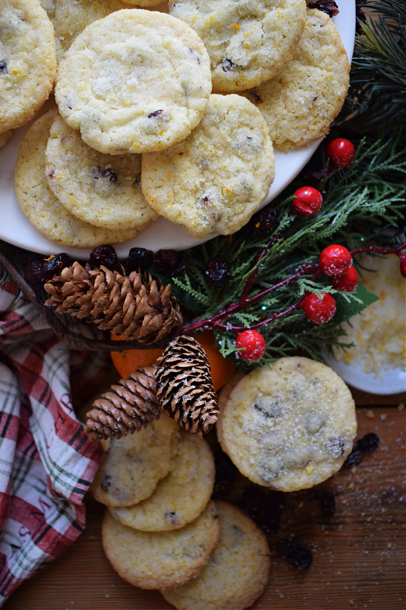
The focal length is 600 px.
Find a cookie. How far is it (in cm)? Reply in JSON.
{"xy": [134, 82], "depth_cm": 27.7}
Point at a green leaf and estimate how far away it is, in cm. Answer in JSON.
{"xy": [352, 304], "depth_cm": 33.3}
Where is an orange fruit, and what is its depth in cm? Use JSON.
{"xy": [151, 355], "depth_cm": 33.1}
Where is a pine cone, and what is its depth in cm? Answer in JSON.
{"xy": [117, 301], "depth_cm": 27.9}
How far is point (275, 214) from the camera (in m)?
0.31
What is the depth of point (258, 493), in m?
0.36
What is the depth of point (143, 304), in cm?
28.5
